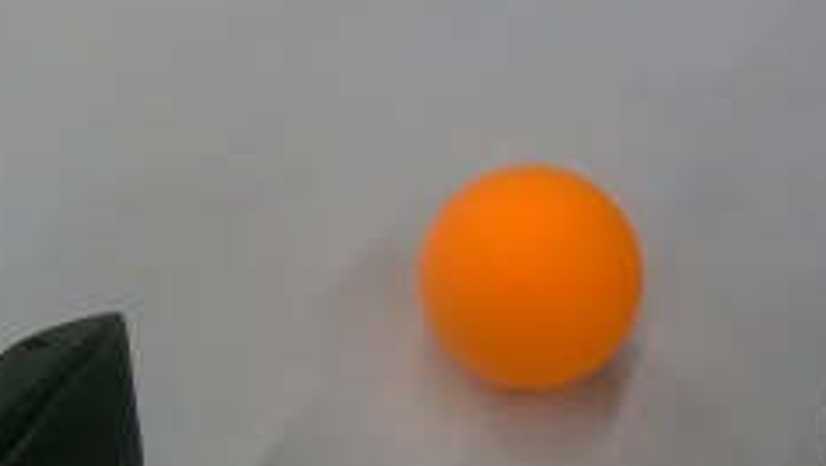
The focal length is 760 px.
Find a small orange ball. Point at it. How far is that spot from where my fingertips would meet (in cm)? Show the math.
Where the fingertips would meet: at (474, 345), depth ≈ 11.4 cm
Small orange ball: at (530, 278), depth ≈ 12.2 cm
Forward = object depth - fingertip depth = 12.2 - 11.4 = 0.8 cm
Right of the fingertips ≈ 1.0 cm
Down from the fingertips ≈ -1.0 cm
Total distance = √(forward² + right² + down²) = √(0.8² + 1.0² + (-1.0)²) = 1.6 cm
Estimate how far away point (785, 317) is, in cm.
16.8
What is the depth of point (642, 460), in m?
0.141
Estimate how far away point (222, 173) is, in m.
0.178
